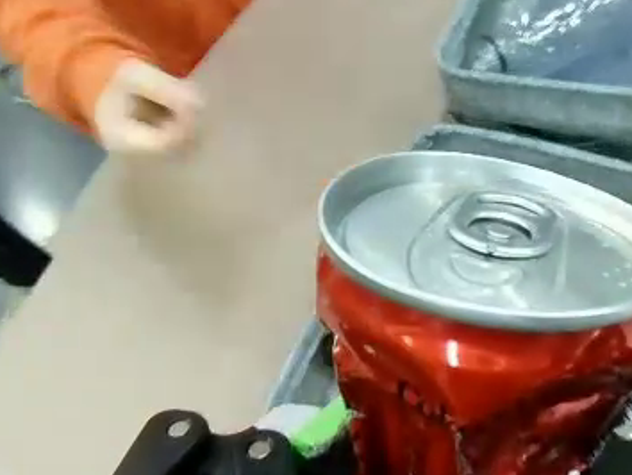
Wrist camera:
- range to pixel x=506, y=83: 48.9 centimeters
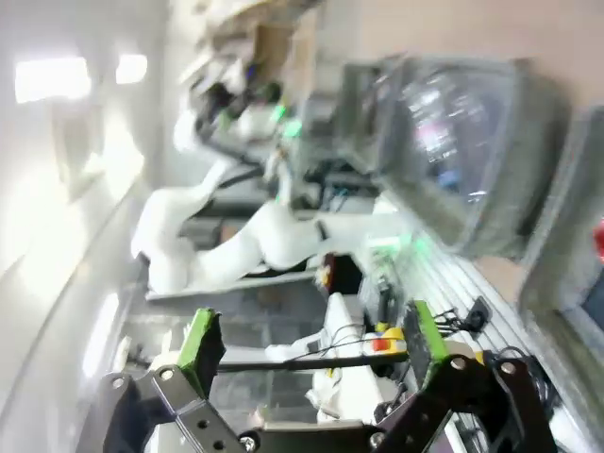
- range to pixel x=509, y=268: 39.4 centimeters
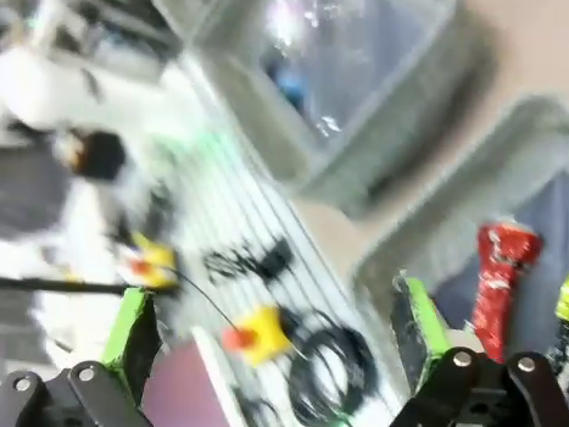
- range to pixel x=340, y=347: 60.8 centimeters
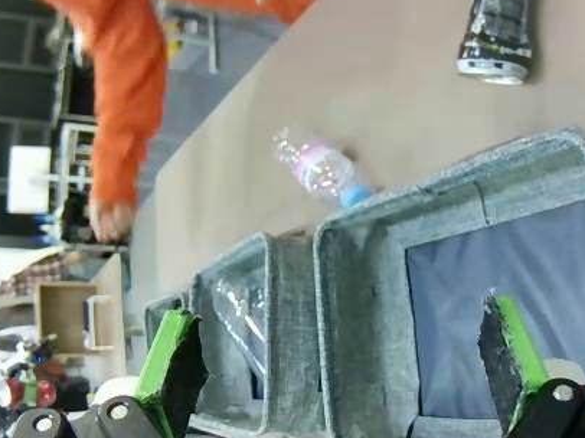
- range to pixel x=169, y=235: 116.7 centimeters
